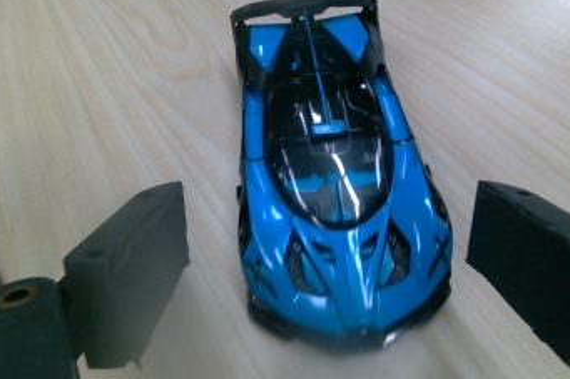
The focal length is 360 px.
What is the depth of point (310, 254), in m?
0.111
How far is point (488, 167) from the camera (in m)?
0.151
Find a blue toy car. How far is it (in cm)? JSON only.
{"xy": [346, 241], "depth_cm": 11.2}
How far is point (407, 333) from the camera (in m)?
0.116
